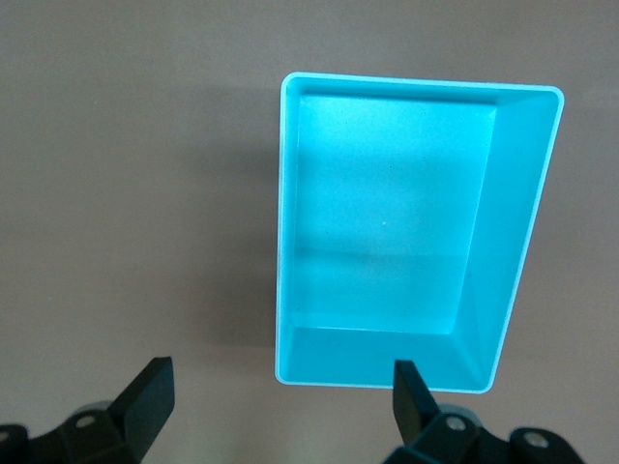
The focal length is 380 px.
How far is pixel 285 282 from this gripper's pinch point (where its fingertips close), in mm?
244

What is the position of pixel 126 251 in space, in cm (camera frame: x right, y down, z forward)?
(-23.7, 2.3, 47.4)

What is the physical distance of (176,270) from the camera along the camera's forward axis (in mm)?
482

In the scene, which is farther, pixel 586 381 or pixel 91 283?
pixel 586 381

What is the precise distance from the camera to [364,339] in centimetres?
48.8

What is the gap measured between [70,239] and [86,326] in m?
0.13

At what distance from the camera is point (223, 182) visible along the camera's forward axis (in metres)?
0.45

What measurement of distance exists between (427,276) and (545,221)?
0.517 feet

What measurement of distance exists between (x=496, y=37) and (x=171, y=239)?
17.20 inches

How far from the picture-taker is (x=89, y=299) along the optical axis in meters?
0.50

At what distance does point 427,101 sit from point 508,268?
19.8 cm

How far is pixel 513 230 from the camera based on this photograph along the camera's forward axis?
378 millimetres

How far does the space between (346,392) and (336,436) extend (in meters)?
0.08

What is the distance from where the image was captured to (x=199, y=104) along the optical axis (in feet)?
1.37

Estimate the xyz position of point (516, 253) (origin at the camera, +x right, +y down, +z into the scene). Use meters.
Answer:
(0.204, 0.020, 0.371)

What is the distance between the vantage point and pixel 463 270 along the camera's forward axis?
0.48m

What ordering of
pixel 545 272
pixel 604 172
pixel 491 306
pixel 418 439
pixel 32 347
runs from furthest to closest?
1. pixel 32 347
2. pixel 545 272
3. pixel 604 172
4. pixel 491 306
5. pixel 418 439

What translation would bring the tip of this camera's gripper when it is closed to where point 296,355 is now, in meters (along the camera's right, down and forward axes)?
(-0.008, 0.088, 0.290)

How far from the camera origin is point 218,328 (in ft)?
1.67

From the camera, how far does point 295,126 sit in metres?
0.40

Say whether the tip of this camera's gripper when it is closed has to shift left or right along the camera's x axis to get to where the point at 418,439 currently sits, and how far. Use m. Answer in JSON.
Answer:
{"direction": "right", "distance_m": 0.039}

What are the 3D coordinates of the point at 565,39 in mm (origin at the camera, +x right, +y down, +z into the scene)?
(269, -207, 394)

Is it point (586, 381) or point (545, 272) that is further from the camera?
point (586, 381)

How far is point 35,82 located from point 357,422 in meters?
0.60

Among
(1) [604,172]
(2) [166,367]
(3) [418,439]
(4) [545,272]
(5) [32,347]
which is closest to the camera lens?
(3) [418,439]

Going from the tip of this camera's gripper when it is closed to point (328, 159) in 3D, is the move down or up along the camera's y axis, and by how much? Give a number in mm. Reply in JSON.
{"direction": "up", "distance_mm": 145}

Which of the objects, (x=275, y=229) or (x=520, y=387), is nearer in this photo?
(x=275, y=229)
